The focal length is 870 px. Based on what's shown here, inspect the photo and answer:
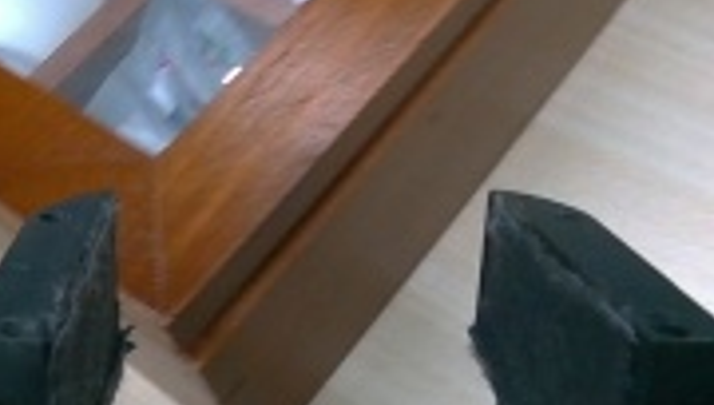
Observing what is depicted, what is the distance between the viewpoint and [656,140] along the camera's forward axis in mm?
204

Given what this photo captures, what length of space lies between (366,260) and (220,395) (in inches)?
1.56

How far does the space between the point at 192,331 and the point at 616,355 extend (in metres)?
0.07

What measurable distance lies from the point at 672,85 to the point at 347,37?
0.10 metres

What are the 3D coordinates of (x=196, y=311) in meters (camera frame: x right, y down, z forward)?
(-0.024, 0.016, 0.126)

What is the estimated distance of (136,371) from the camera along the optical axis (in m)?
0.18

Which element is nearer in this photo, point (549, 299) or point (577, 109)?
point (549, 299)

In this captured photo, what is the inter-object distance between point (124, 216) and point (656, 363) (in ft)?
0.28

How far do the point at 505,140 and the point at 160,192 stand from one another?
9.4cm

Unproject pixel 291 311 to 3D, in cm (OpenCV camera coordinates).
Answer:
(-1.1, 1.8, 14.6)

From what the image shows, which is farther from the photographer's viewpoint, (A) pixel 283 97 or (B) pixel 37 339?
(A) pixel 283 97

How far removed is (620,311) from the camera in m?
0.08

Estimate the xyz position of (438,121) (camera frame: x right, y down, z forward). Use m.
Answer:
(0.014, -0.015, 0.159)

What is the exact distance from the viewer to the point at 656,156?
0.20m

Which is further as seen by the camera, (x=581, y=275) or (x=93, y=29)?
(x=93, y=29)

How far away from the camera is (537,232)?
0.09 m

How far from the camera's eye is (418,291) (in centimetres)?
18.9

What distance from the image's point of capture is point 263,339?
5.57 inches

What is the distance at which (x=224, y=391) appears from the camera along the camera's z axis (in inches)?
5.48

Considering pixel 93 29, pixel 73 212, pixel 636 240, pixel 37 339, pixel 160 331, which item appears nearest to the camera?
pixel 37 339

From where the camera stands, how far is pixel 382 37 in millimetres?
145

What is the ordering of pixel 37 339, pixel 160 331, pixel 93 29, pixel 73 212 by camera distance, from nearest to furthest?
1. pixel 37 339
2. pixel 73 212
3. pixel 160 331
4. pixel 93 29
